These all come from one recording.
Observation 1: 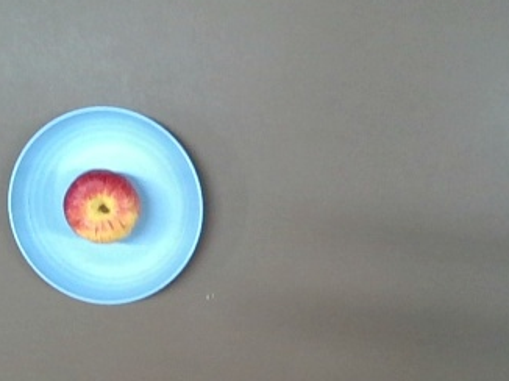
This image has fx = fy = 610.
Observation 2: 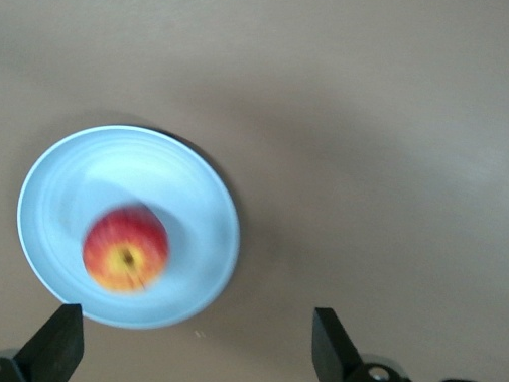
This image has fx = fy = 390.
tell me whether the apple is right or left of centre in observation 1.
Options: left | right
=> left
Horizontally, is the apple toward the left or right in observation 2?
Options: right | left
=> left
